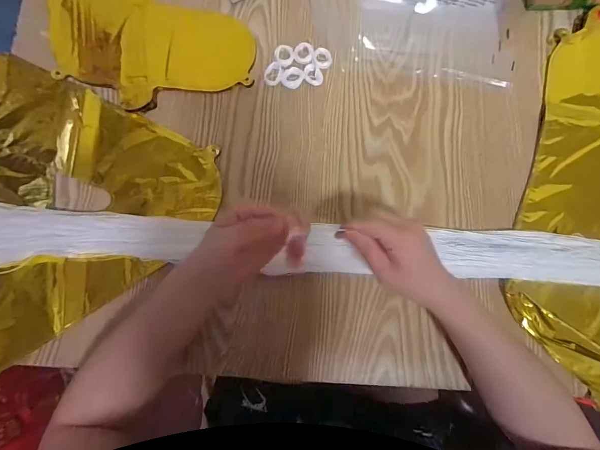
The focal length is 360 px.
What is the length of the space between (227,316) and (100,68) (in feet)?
1.15

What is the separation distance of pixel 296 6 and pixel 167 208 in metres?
0.31

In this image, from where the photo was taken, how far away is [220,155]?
17.17 inches

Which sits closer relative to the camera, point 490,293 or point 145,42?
point 490,293

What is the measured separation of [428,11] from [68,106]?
0.48 metres

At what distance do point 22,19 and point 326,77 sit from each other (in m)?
0.41

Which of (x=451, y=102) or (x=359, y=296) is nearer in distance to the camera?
(x=359, y=296)

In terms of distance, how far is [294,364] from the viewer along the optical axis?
0.39 m

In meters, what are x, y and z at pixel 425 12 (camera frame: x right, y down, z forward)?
(0.167, -0.283, 0.470)

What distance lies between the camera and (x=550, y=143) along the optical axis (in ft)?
1.41

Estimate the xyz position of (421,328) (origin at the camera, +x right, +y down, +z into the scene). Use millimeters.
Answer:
(137, 117, 396)

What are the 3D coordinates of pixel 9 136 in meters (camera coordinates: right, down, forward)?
(-0.352, -0.107, 0.447)

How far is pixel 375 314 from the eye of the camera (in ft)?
1.31

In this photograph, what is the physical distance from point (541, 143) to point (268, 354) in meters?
0.41

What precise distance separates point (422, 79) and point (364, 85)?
0.08 meters

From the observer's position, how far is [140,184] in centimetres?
42.6

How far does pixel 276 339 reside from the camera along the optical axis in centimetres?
39.8

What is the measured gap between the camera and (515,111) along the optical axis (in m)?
0.44

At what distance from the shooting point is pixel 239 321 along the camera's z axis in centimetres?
40.1

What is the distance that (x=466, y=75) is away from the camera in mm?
455
